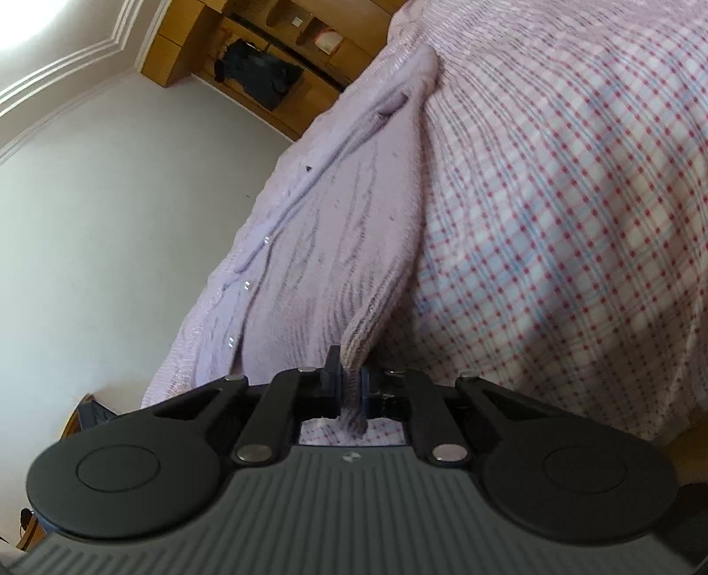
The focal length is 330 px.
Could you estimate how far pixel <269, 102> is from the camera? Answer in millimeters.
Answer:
3039 mm
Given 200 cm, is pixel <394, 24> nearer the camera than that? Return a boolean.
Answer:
true
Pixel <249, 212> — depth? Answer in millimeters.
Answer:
2720 mm
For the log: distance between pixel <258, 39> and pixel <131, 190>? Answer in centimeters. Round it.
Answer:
202 cm
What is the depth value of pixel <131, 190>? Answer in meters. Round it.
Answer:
2.06 m
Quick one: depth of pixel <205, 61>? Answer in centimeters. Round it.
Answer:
291 cm
